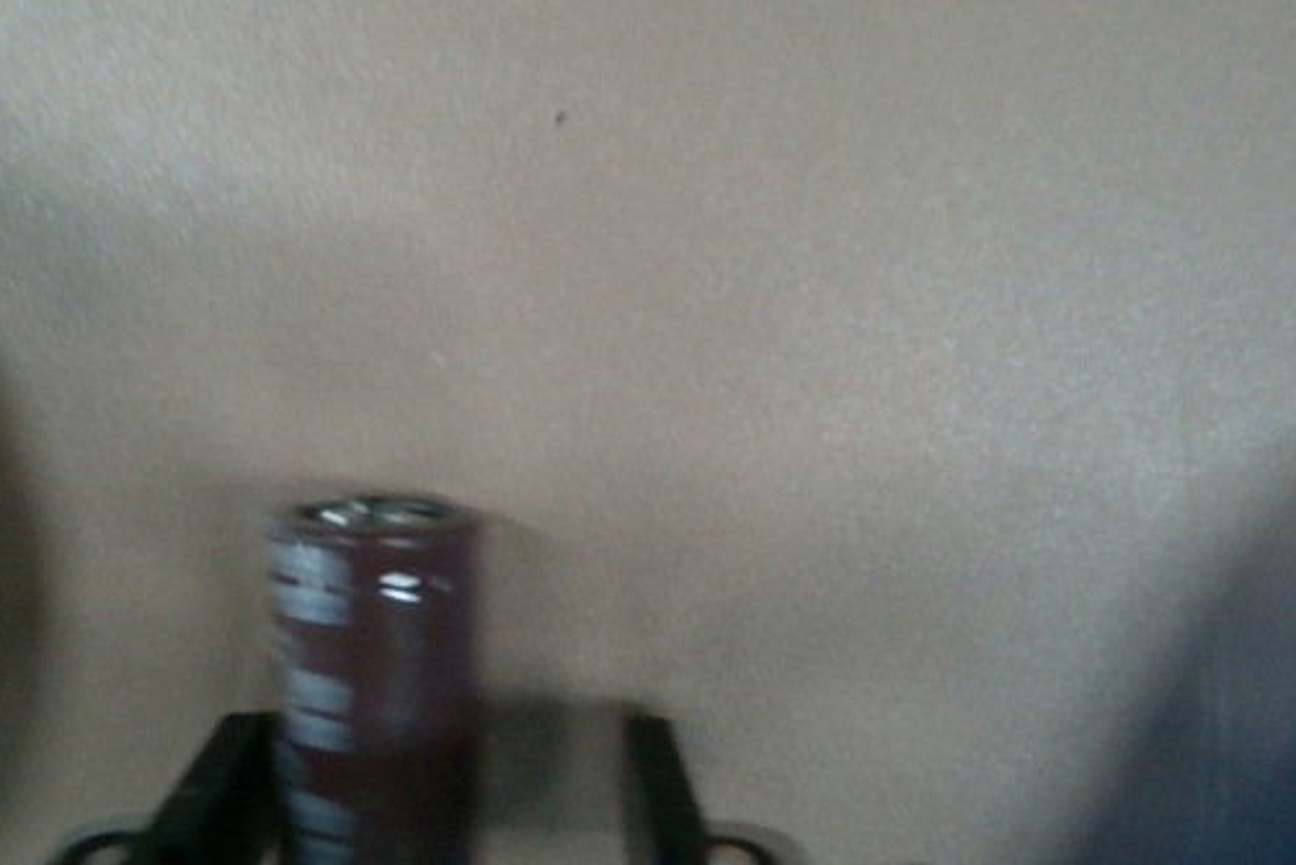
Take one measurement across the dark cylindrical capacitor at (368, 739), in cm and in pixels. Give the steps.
Physical span ≈ 2.9 cm
Endpoints: (274, 741), (481, 738)
Span in the image = √((481 - 274)² + (741 - 738)²) = 207 px
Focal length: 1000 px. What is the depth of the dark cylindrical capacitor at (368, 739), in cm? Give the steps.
Distance from the camera = focal length · physical span / span in the image = 1000 · 2.9 / 207 = 14.0 cm
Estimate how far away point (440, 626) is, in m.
0.13
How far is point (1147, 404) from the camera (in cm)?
15.0
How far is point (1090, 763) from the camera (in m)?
0.15
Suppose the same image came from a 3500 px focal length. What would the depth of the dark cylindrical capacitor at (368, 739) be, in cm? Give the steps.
Distance from the camera = focal length · physical span / span in the image = 3500 · 2.9 / 207 = 49.0 cm
